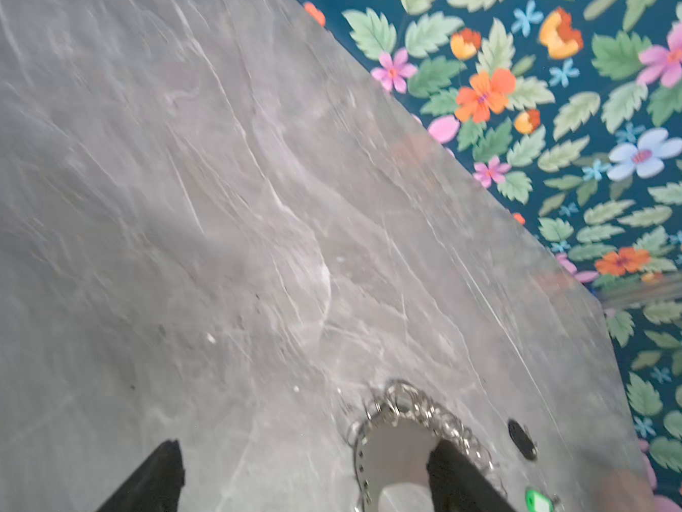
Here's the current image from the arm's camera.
Camera-to-surface at (150, 422) range?

0.173 m.

Tell me the distance between the surface at (196, 192) and the surface at (650, 357).

0.942 m.

I'd like the distance from the camera to the surface at (402, 70).

0.511 m.

How far is it from the surface at (666, 171) over to the surface at (402, 70)?

0.455 m.

